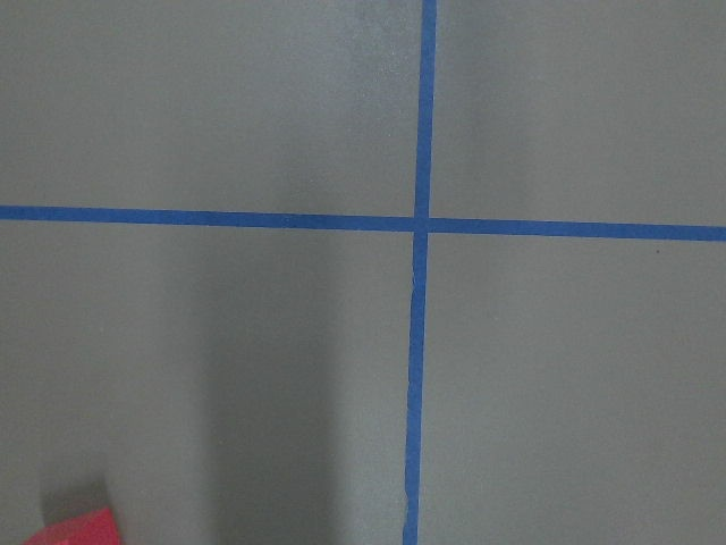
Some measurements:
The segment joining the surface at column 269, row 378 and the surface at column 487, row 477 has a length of 165 mm.
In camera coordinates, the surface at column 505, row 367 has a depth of 361 mm.
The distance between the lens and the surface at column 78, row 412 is 369 mm.
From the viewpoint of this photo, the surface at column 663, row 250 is 359 mm away.
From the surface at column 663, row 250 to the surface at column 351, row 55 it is 254 mm.
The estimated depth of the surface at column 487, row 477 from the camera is 361 mm.
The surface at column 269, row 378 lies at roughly 366 mm from the camera.
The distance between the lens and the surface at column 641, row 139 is 359 mm.
